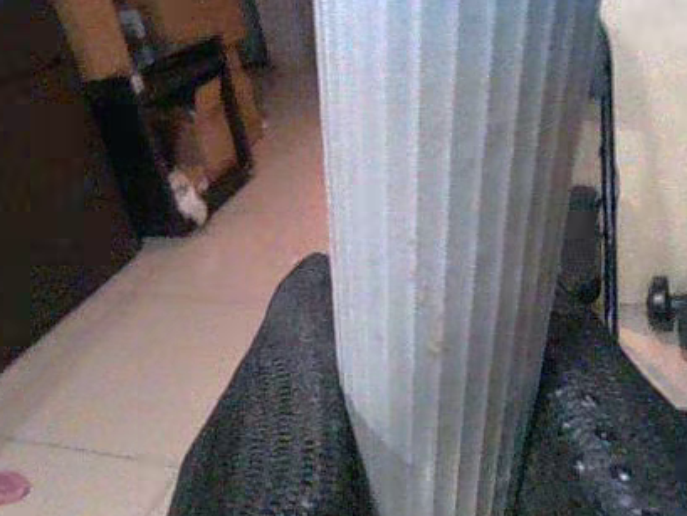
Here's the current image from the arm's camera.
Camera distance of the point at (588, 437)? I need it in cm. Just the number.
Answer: 6.7
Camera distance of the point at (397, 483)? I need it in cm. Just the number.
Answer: 7.2
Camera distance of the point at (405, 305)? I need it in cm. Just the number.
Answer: 6.1
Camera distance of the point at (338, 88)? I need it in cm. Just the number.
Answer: 5.8
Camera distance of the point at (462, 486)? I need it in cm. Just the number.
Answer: 7.0
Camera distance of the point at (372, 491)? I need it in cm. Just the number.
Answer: 7.5
